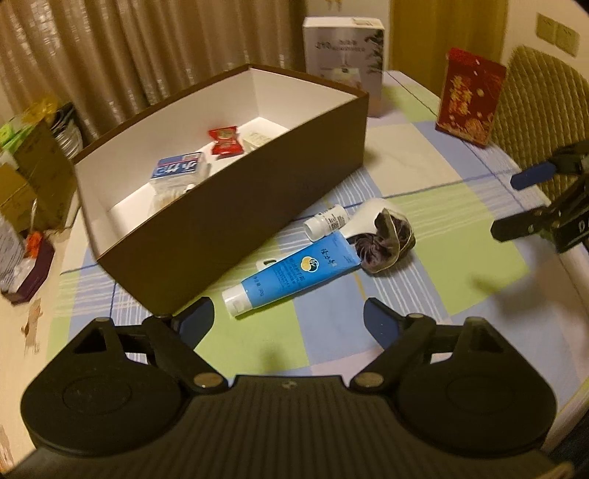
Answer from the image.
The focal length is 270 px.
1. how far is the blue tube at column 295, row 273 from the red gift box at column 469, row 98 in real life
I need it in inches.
About 16.3 inches apart.
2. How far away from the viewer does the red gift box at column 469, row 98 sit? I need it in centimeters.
The depth is 34.9 centimeters.
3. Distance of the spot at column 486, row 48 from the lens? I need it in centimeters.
56.8 centimeters.
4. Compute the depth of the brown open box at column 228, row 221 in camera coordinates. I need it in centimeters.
25.3 centimeters or so.
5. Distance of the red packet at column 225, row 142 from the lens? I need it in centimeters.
It's 41.7 centimeters away.
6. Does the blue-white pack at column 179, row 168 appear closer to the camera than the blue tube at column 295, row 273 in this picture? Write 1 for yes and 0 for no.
0
